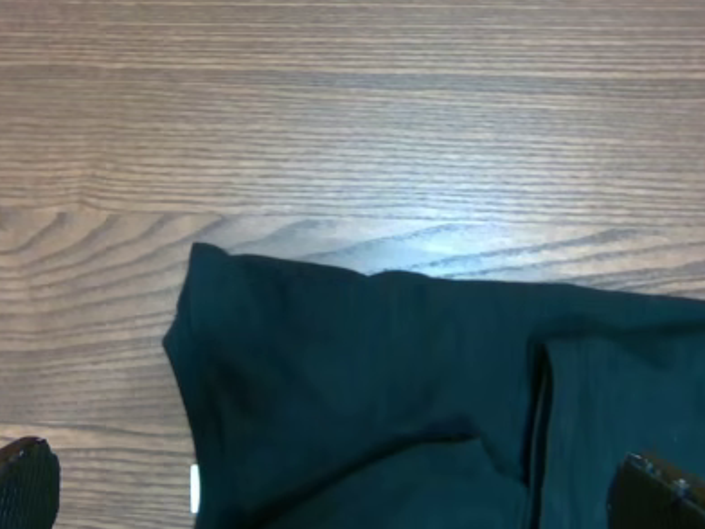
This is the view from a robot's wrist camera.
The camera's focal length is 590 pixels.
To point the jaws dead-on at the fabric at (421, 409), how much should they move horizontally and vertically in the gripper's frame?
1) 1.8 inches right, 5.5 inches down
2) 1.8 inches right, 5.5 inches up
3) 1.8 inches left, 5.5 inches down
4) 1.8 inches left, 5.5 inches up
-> 1
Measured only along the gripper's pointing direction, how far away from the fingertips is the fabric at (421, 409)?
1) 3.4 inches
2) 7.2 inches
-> 2
